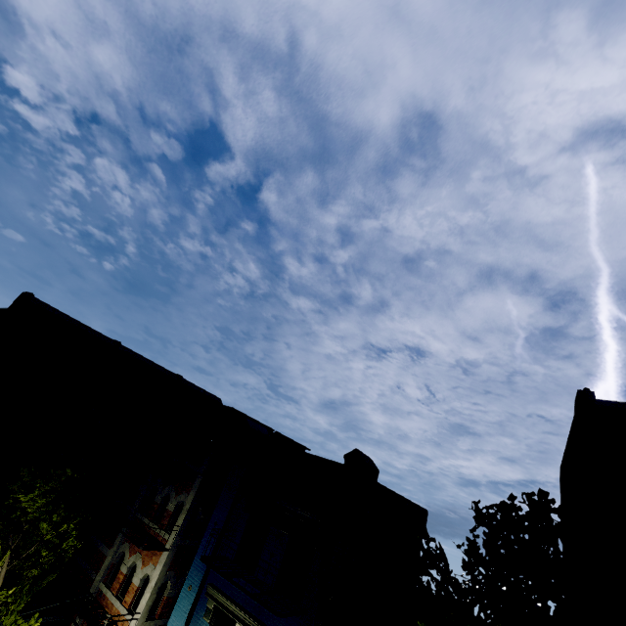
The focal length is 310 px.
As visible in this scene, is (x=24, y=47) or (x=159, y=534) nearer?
(x=159, y=534)

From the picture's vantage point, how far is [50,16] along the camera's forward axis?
2923 inches

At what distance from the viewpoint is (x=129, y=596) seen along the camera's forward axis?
11.7 metres

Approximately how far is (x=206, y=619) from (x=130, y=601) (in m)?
4.02

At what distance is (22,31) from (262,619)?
11838 cm

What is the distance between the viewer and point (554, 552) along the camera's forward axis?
5812 millimetres

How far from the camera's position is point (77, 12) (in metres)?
76.4

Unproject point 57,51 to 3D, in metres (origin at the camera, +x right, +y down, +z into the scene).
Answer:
(-64.00, -65.46, 78.31)

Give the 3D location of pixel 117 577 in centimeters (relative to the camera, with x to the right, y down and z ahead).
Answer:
(-771, 1045, 1237)

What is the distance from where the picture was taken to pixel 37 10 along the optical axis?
7250cm

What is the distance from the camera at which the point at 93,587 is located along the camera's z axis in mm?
12469

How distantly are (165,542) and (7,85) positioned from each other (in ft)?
372

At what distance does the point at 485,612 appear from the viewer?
536cm

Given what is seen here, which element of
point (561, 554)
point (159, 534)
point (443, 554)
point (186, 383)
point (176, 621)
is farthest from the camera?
point (186, 383)

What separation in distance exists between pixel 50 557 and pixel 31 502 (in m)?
2.40

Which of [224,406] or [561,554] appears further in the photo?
[224,406]

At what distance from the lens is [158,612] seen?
38.1 ft

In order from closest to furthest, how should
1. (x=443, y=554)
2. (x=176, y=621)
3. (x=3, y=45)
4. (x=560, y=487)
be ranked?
(x=443, y=554) < (x=176, y=621) < (x=560, y=487) < (x=3, y=45)

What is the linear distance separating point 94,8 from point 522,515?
121 meters

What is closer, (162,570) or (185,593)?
(185,593)

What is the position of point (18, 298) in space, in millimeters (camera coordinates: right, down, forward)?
(-15119, -727, 16047)

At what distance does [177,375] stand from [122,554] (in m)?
11.3

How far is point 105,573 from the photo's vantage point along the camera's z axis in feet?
41.6
